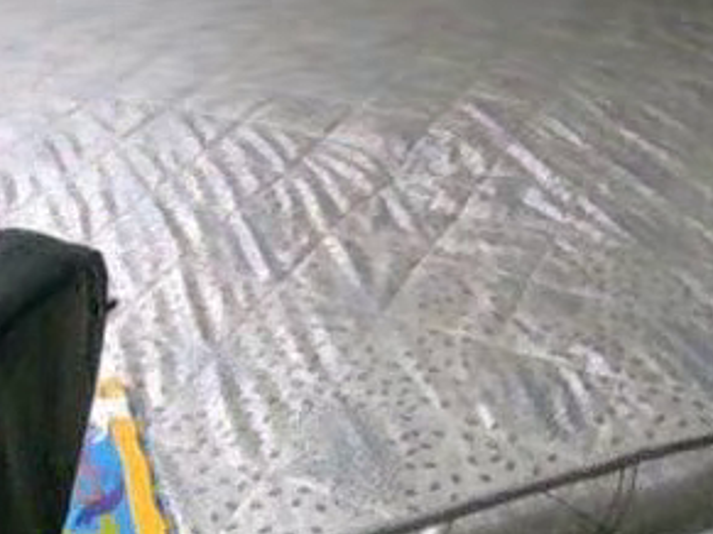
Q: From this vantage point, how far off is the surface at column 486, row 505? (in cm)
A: Roughly 63.0 cm.
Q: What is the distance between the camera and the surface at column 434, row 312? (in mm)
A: That's 792 mm.
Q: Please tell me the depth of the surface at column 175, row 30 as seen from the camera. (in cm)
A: Maybe 128.8 cm.
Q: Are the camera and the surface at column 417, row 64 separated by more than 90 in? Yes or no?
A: no
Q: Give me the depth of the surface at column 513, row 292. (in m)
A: The depth is 0.820 m.
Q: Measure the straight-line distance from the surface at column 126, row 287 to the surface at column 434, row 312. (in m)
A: Around 0.244 m.
